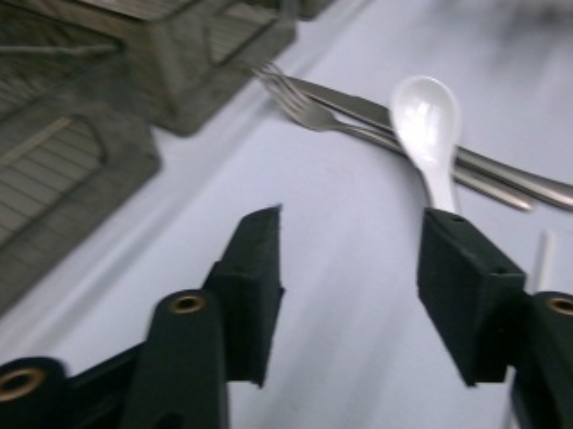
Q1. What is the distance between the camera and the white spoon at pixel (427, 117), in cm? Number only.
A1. 23.7

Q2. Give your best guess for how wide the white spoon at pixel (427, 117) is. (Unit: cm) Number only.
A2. 3.3

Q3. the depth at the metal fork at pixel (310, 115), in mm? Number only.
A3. 268

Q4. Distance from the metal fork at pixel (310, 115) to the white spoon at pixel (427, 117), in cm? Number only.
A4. 7.9

